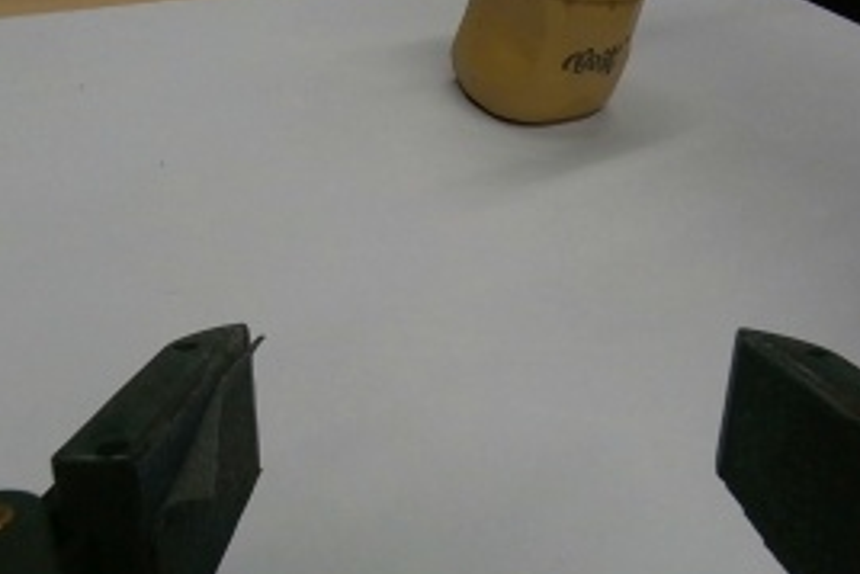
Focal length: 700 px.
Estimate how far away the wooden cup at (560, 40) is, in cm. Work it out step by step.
Real span: about 8.1 cm
Edges: (454, 40), (630, 40)
Span in the image = 630 - 454 = 176 px
Depth = focal length * real span / span in the image = 700 * 8.1 / 176 = 32.2 cm
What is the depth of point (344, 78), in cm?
34.2
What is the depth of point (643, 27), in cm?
45.1
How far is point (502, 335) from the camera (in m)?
0.235
